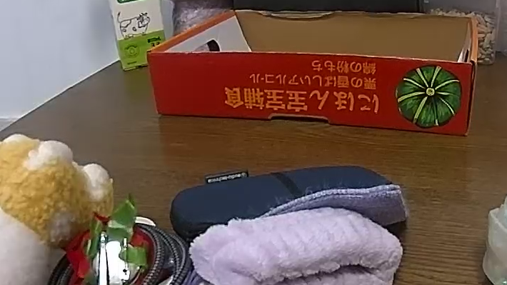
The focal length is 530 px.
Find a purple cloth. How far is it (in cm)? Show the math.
Location: (325, 258)
Opposite edges: (207, 280), (397, 240)
Size in pixels = sqrt((397 - 207)**2 + (280 - 240)**2) = 194 px
Physical size ~ 9.8 cm
Distance = focal length * physical size / size in pixels = 530 * 9.8 / 194 = 26.8 cm
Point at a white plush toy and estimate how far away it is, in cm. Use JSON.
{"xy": [31, 199], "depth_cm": 25.2}
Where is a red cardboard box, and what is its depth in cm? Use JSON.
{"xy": [340, 67], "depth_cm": 46.8}
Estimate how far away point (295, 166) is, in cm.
43.5
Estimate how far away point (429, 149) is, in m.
0.45
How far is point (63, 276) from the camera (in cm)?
27.6
